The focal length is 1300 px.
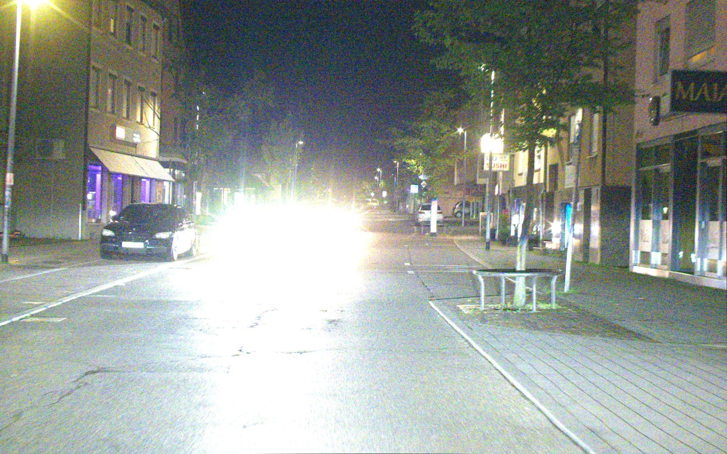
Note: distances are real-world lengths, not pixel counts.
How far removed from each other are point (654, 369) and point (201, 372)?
427 cm

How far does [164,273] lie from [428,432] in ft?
63.7

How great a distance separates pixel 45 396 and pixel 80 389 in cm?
40

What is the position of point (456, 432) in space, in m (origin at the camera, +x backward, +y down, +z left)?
(-9.14, 1.47, -0.68)

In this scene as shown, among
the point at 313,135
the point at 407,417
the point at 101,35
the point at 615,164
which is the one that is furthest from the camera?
the point at 313,135

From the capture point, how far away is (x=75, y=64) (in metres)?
43.9

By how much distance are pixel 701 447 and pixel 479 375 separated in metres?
3.94

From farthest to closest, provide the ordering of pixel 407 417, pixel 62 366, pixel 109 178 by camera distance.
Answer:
pixel 109 178, pixel 62 366, pixel 407 417

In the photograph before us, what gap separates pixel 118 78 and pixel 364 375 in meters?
36.1

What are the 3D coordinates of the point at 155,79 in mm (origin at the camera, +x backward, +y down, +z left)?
(-51909, -5673, 8216)

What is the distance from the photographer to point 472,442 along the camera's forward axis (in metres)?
8.79

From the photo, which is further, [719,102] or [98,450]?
[719,102]

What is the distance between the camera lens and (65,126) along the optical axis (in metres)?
44.0

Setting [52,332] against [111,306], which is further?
[111,306]

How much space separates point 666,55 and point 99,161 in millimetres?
22334

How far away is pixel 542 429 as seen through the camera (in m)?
9.35

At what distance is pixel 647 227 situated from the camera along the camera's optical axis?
29824 millimetres

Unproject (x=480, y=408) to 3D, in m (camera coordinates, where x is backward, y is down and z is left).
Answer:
(-10.30, 1.47, -0.95)

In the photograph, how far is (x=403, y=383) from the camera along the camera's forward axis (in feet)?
38.2

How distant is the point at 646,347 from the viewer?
14.2m

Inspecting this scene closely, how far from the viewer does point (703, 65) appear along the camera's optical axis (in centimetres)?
2590

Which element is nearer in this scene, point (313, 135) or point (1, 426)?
point (1, 426)

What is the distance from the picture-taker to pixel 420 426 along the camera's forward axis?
939 cm
